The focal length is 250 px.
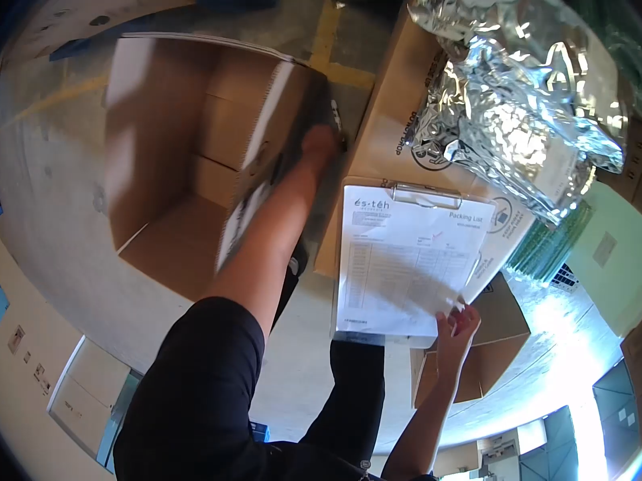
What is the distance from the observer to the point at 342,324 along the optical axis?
1.491 feet

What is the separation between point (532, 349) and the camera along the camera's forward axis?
43.41 inches

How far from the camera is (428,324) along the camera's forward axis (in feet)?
1.393

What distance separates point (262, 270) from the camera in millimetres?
254

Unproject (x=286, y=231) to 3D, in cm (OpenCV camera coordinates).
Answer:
(-4.2, -1.1, 29.8)

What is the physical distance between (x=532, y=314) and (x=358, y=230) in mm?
1362

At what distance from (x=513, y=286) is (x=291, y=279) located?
967mm

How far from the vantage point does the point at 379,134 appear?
270mm

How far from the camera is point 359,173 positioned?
302 mm

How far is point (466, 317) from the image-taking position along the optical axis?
0.390 meters

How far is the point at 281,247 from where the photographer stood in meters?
0.293

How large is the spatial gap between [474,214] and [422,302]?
0.588ft

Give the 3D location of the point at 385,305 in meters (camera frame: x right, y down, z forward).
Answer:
(0.111, 0.114, 0.409)

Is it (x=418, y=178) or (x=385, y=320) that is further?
(x=385, y=320)

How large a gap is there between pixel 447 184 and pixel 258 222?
242 mm

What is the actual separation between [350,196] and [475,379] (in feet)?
3.495

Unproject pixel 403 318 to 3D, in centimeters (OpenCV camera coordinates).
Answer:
(15.1, 14.4, 42.2)

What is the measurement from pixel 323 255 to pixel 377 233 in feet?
0.295

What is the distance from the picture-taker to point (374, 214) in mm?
321
